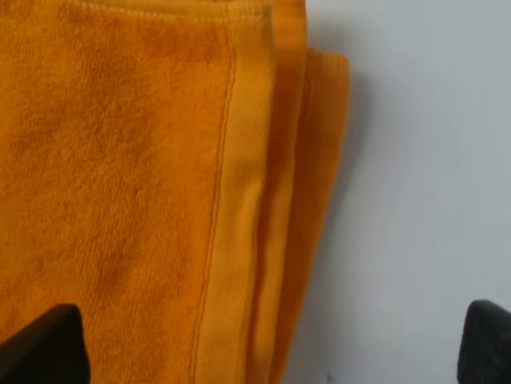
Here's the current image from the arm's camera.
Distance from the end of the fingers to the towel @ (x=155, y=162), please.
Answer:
9.1 cm
